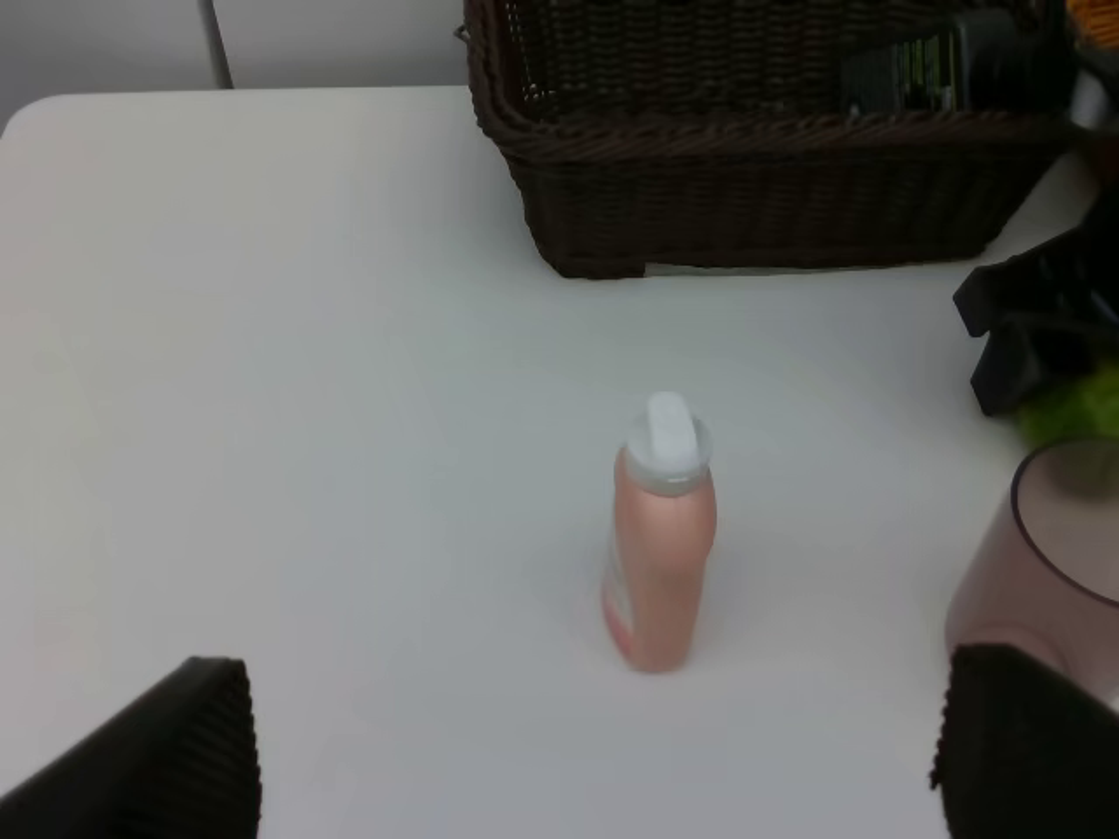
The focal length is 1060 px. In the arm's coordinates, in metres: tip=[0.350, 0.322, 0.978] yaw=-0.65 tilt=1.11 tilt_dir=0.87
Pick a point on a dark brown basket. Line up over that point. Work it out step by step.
Dark brown basket: at (674, 131)
Spot straight below the gripper: below the picture
Offset right in the picture ≈ 0.058 m
Offset up in the picture ≈ 0.328 m
Picture right, in the arm's axes = (cos(yaw), sin(yaw)) = (cos(-0.65), sin(-0.65)) = (0.796, -0.605)
Picture up, in the arm's axes = (-sin(yaw), cos(yaw)) = (0.605, 0.796)
Move = offset right × picture right + offset up × picture up = 0.058 × (0.796, -0.605) + 0.328 × (0.605, 0.796) = (0.245, 0.226) m
New position = tip + move = (0.350, 0.322) + (0.245, 0.226) = (0.595, 0.548) m
Distance to move = √(0.245² + 0.226²) = 0.333 m
Lined up before moving (within 0.02 m)? 0.333 ≥ 0.02, so no
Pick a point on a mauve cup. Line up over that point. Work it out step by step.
Mauve cup: at (1039, 589)
Spot straight below the gripper: below the picture
Offset right in the picture ≈ 0.160 m
Offset up in the picture ≈ 0.118 m
Picture right, in the arm's axes = (cos(yaw), sin(yaw)) = (cos(-0.65), sin(-0.65)) = (0.796, -0.605)
Picture up, in the arm's axes = (-sin(yaw), cos(yaw)) = (0.605, 0.796)
Move = offset right × picture right + offset up × picture up = 0.160 × (0.796, -0.605) + 0.118 × (0.605, 0.796) = (0.199, -0.003) m
New position = tip + move = (0.350, 0.322) + (0.199, -0.003) = (0.549, 0.319) m
Distance to move = √(0.199² + (-0.003)²) = 0.199 m
Lined up before moving (within 0.02 m)? 0.199 ≥ 0.02, so no
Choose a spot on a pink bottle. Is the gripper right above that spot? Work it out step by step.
Pink bottle: at (661, 540)
Spot straight below the gripper: below the picture
Offset right in the picture ≈ 0.044 m
Offset up in the picture ≈ 0.134 m
Picture right, in the arm's axes = (cos(yaw), sin(yaw)) = (cos(-0.65), sin(-0.65)) = (0.796, -0.605)
Picture up, in the arm's axes = (-sin(yaw), cos(yaw)) = (0.605, 0.796)
Move = offset right × picture right + offset up × picture up = 0.044 × (0.796, -0.605) + 0.134 × (0.605, 0.796) = (0.116, 0.080) m
New position = tip + move = (0.350, 0.322) + (0.116, 0.080) = (0.466, 0.402) m
Distance to move = √(0.116² + 0.080²) = 0.141 m
Lined up (within 0.02 m)? 0.141 ≥ 0.02, so no
